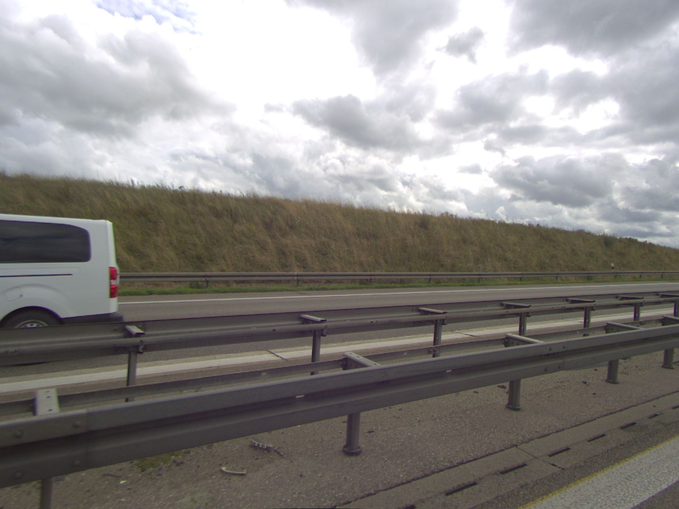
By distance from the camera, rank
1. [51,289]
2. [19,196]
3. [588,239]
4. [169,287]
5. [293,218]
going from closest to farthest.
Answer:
[51,289], [169,287], [19,196], [293,218], [588,239]

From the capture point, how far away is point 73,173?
25.2 meters

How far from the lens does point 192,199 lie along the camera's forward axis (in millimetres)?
27579

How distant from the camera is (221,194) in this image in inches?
1170

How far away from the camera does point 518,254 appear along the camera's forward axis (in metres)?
40.7

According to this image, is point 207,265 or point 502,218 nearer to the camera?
point 207,265

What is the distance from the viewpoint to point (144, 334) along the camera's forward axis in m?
3.76

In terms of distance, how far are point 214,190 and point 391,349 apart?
84.8ft

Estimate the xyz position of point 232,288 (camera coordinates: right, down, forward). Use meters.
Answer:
(-1.69, 0.52, 6.51)

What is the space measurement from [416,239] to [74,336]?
108ft

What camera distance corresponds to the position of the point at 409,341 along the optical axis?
23.6 ft

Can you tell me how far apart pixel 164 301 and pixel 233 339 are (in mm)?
1888

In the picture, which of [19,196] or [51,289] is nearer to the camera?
[51,289]

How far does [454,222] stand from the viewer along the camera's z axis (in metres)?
42.1

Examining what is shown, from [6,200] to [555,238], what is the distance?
5158 cm

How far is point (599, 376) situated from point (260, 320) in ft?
14.4

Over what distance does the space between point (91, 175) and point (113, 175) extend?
148 centimetres

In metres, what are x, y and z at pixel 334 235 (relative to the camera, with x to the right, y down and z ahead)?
(-0.41, -1.33, 30.40)

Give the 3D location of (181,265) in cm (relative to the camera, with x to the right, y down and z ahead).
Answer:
(-235, 16, 608)

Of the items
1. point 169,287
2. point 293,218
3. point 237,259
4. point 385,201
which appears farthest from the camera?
point 385,201

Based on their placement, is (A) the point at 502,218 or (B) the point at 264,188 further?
(A) the point at 502,218

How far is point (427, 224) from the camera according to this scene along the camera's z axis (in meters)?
38.5

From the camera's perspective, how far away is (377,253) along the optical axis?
100 ft
